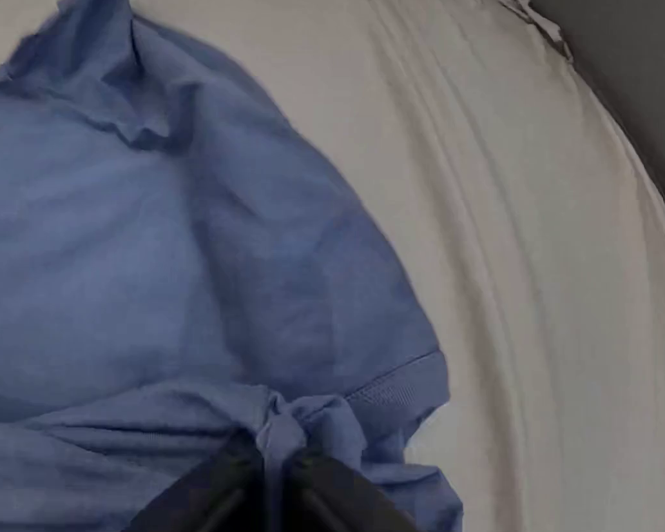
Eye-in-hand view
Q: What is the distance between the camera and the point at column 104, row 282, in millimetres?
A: 120 millimetres
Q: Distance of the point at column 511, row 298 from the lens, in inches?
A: 7.5 inches
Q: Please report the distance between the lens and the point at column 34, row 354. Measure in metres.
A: 0.098 metres
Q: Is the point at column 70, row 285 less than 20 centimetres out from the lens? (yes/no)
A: yes
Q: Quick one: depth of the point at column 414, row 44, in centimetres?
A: 30.7 centimetres
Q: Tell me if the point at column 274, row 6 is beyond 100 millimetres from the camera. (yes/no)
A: yes
